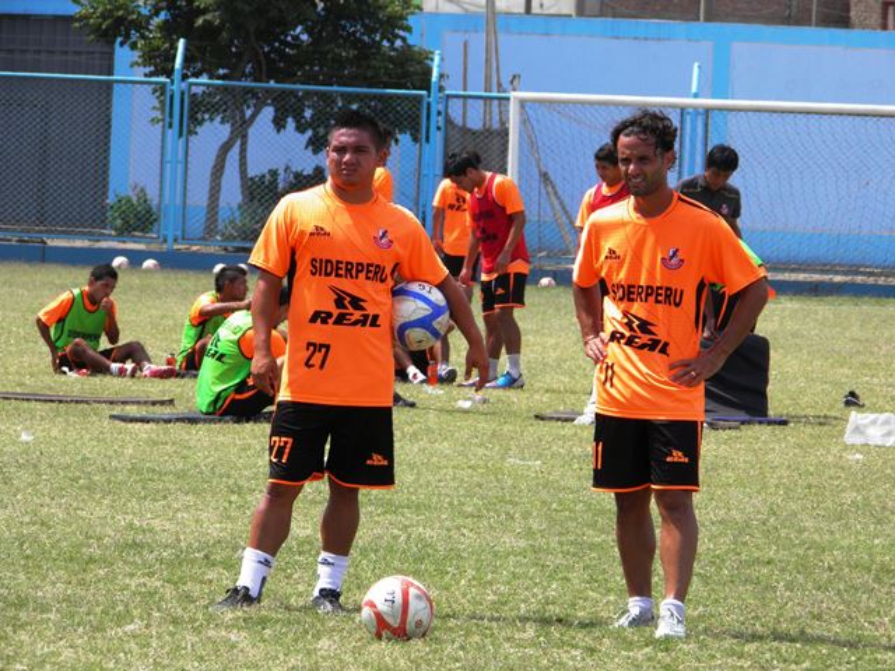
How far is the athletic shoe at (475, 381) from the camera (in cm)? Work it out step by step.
Edge pixels: (460, 382), (494, 382)
True span across the view ≈ 23.9 cm
Span in pixels = 494 - 460 = 34 px
Focal length ≈ 8190 px
Depth = focal length · true span / span in pixels = 8190 · 23.9 / 34 = 5757.1 cm
